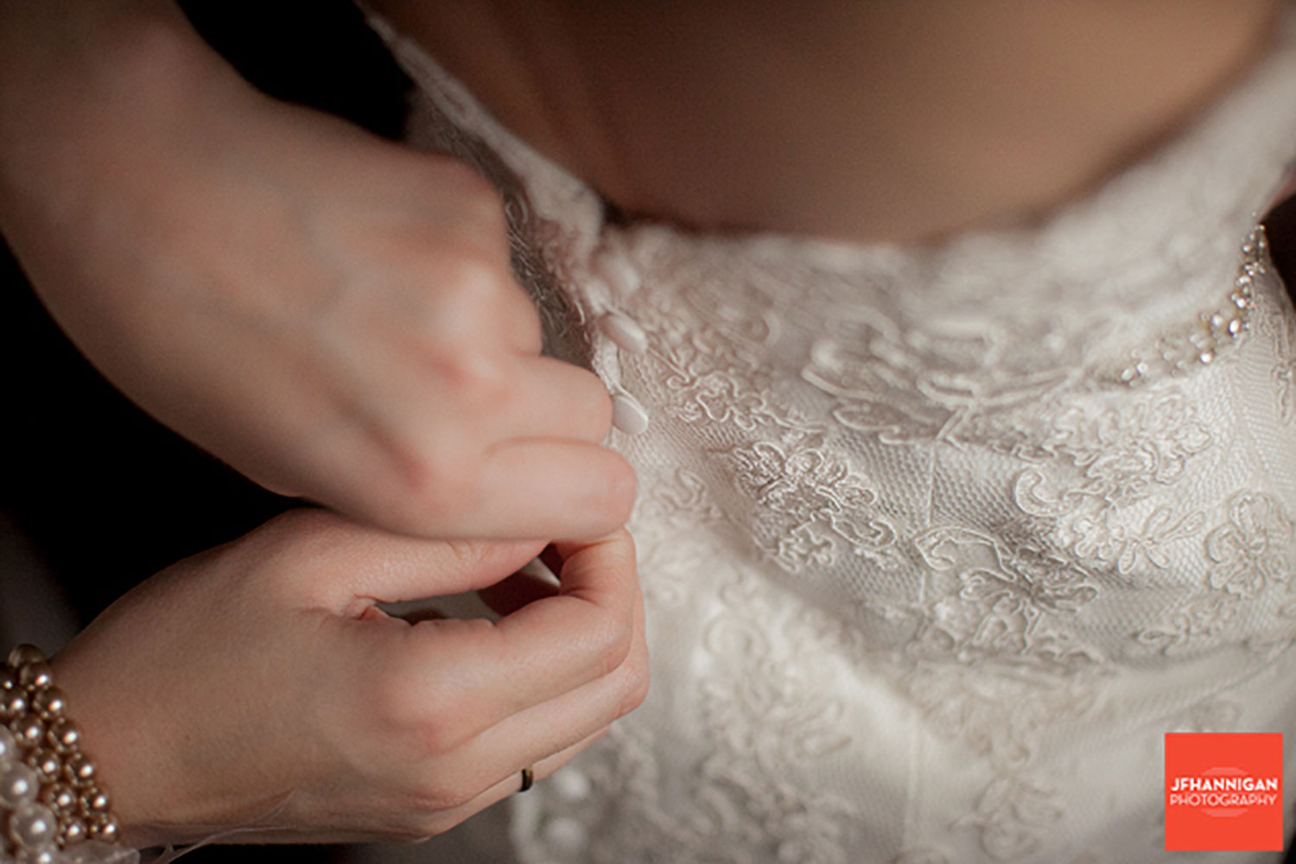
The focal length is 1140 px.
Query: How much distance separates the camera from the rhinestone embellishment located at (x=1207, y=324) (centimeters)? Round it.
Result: 26 cm.
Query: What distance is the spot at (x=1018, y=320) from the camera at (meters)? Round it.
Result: 0.23 m.
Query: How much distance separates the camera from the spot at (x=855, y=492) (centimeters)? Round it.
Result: 29 cm.
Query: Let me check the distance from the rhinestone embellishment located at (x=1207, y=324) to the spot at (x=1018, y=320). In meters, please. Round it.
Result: 0.06 m.
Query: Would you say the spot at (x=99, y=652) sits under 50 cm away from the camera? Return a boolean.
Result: True
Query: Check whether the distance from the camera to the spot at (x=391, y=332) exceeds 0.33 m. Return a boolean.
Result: False
